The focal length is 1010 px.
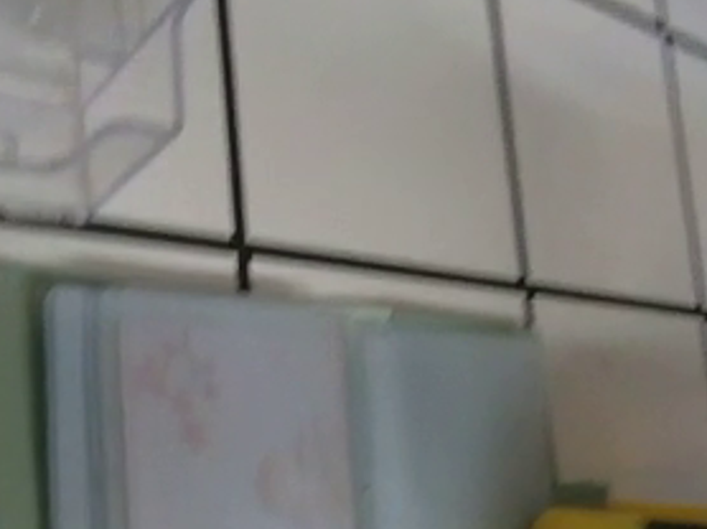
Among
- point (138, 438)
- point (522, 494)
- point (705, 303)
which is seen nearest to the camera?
point (138, 438)

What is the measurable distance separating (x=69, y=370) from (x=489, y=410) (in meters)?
0.119

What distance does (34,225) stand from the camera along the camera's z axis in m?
0.178

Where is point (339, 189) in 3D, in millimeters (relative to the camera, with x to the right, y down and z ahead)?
(-4, -17, 239)

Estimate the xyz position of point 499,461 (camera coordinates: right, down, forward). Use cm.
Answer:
(3.6, 4.9, 25.1)

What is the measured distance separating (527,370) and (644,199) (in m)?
0.096

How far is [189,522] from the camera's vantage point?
0.176 meters

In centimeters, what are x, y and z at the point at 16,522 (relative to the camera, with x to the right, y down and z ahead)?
(-5.6, 4.3, 15.9)

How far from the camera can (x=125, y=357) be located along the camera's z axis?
17.8 centimetres

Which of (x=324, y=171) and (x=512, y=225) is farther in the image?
(x=512, y=225)

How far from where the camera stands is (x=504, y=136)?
11.48 inches

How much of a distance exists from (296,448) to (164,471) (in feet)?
0.105

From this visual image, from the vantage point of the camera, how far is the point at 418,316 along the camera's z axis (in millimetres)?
245

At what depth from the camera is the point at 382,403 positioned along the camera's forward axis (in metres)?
0.221

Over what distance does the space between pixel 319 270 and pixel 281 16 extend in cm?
5.9

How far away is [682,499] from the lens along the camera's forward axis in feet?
1.041

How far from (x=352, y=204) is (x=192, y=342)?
0.218ft

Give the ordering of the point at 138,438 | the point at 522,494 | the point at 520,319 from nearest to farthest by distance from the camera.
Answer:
1. the point at 138,438
2. the point at 522,494
3. the point at 520,319

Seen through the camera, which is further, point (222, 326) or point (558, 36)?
point (558, 36)

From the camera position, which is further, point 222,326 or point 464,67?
point 464,67

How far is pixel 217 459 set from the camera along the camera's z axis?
184 mm

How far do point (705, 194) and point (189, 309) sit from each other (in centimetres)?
24.1

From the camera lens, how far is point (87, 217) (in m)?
0.187
